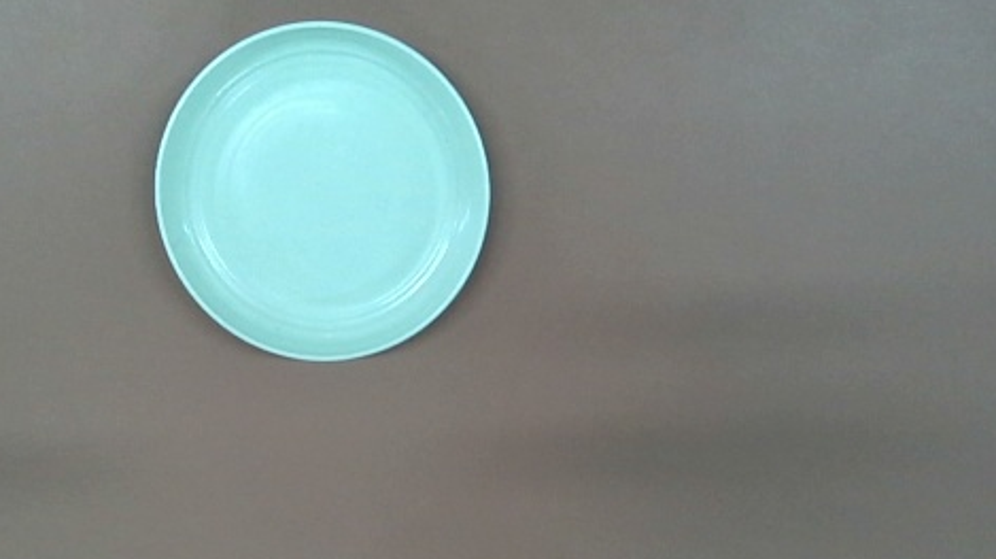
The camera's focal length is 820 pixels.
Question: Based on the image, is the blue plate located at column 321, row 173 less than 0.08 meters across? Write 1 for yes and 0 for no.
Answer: 0

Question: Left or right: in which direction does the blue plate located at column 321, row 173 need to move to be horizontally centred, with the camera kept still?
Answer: right

